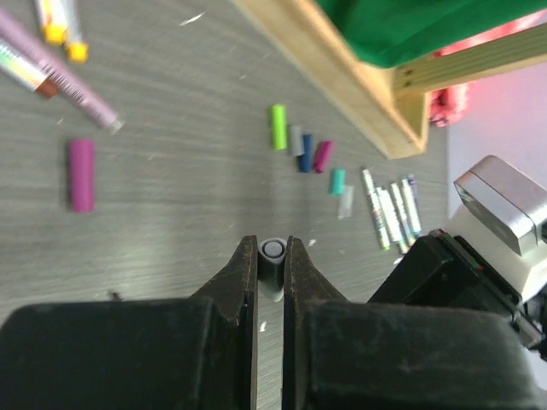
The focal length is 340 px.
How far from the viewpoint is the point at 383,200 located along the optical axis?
19.11 inches

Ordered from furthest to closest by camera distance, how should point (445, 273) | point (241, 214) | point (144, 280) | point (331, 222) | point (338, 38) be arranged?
point (331, 222) → point (338, 38) → point (241, 214) → point (144, 280) → point (445, 273)

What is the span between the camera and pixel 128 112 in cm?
22.3

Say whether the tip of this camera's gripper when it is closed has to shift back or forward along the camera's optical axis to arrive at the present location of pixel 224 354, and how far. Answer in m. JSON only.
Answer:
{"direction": "back", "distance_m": 0.102}

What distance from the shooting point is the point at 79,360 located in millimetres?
31

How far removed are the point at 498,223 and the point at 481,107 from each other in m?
0.73

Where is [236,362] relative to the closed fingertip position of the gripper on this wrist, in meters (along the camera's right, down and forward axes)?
(-0.004, 0.009, -0.094)

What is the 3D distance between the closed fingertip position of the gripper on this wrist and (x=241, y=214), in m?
0.15

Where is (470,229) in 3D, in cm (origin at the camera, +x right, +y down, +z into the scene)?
(12.0, 1.4, 20.2)

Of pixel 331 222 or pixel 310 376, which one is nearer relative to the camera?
pixel 310 376

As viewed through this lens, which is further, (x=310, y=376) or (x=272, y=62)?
(x=272, y=62)

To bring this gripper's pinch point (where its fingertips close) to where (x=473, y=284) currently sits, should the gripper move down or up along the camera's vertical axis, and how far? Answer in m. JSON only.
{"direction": "down", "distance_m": 0.027}

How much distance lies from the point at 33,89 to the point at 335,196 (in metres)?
0.31

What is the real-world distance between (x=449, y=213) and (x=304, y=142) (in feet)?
1.79

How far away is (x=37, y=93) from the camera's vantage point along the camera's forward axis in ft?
0.61

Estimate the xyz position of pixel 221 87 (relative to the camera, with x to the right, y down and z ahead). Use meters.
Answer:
(-0.044, -0.100, 0.281)

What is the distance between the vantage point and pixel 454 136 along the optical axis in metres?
0.78

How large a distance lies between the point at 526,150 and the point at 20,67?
2.776 feet

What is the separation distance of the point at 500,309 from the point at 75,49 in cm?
27.5

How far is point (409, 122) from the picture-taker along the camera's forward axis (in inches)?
19.56

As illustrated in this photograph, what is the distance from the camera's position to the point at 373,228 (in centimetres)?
47.7

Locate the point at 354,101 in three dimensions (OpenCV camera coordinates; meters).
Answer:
(0.095, -0.123, 0.392)

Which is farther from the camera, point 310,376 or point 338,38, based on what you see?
point 338,38

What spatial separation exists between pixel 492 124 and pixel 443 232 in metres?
0.68

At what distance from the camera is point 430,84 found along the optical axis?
0.48 meters

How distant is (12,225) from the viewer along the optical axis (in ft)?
0.58

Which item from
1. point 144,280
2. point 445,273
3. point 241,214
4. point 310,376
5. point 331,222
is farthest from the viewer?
point 331,222
